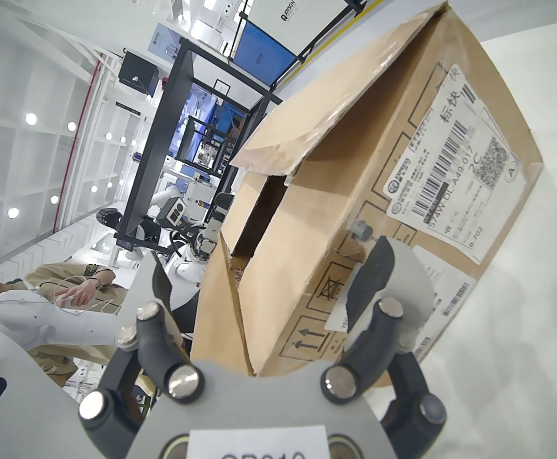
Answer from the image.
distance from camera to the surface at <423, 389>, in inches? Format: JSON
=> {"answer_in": 2.7}
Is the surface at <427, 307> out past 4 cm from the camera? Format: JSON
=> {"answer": true}
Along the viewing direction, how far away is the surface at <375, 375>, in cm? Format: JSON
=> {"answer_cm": 6.0}
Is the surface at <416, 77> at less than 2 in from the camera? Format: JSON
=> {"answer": false}
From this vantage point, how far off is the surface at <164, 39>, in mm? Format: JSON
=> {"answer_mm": 3145}
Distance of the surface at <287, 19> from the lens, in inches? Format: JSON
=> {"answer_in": 101.1}
